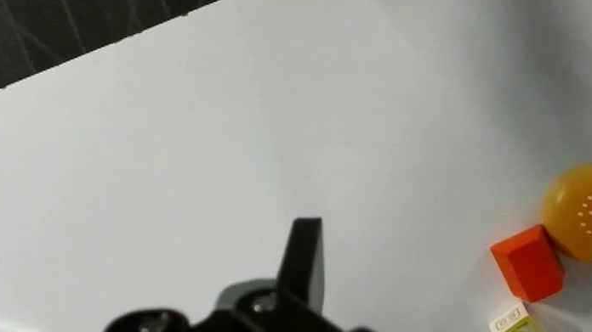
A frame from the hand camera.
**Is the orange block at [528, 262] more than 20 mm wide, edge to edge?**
yes

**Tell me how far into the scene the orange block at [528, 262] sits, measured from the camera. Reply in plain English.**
The depth is 425 mm.

